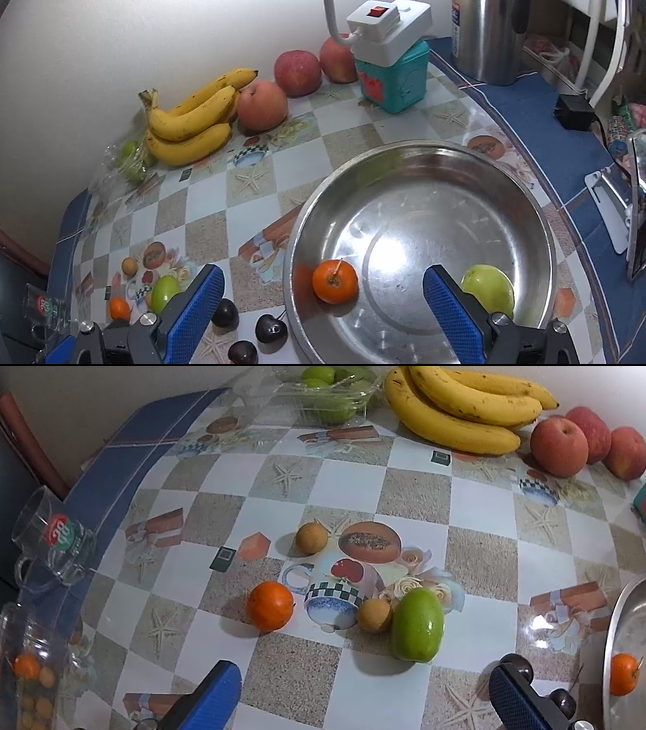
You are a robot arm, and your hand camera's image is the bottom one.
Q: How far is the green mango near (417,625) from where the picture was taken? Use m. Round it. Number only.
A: 0.19
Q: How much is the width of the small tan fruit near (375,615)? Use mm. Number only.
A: 24
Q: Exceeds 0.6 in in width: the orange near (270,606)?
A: Yes.
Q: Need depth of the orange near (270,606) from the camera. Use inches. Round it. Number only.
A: 8
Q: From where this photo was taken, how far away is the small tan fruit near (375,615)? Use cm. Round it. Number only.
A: 20
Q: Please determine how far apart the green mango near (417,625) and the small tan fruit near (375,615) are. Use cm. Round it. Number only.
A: 3
